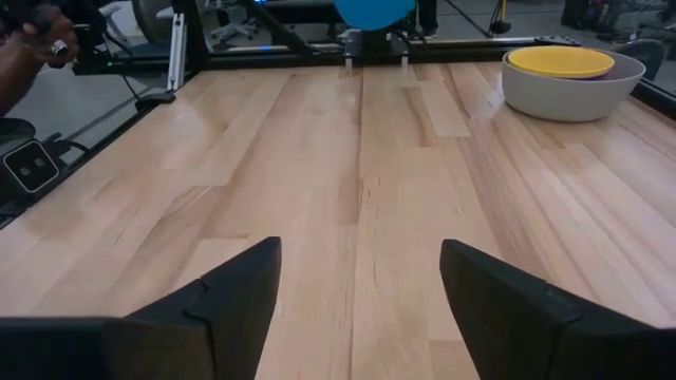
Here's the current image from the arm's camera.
Prompt: Tell me the distance from the viewpoint to the grey bowl @ <571, 94>. [inches] Reply in plain English.
Response: It's about 15.7in away.

Prompt: Is the point at <407, 207> out past 6in from the camera? True or false?
Response: True

Prompt: I'm trying to figure out how much farther back the point at <406, 38> is than the point at <626, 278>. Any idea in inches? Reply in plain English.
Response: Depth difference is 16.5in.

Prompt: What distance is the point at <94, 200> from the camera at in inches? Reply in plain English.
Response: Somewhere near 13.9in.

Prompt: What's the distance from my viewpoint to the point at <60, 219> in inches? Reply in plain English.
Response: I'd estimate 13.0in.

Prompt: I'd like the distance from the camera to the point at <66, 284>. [inches] Reply in plain English.
Response: Roughly 10.5in.

Prompt: Could you work out the distance between the grey bowl @ <571, 94> and the point at <407, 207> in inches? Reply in plain English.
Response: Best guess: 10.2in.

Prompt: What's the camera depth reading for the point at <518, 203> in inches? Reply in plain English.
Response: Approximately 12.7in.

